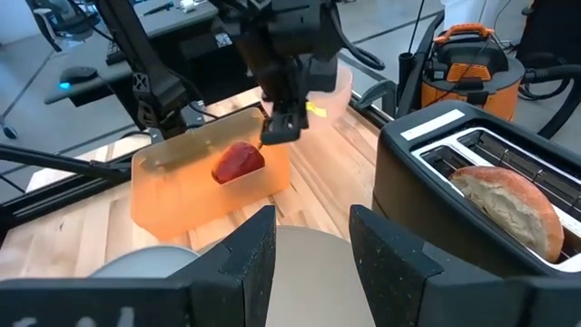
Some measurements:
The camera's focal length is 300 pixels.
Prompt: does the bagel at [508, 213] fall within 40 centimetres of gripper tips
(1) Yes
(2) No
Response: (1)

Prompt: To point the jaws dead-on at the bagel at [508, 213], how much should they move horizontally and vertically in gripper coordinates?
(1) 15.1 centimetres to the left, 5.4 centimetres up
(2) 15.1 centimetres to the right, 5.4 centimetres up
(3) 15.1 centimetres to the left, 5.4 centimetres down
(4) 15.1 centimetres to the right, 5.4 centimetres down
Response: (4)

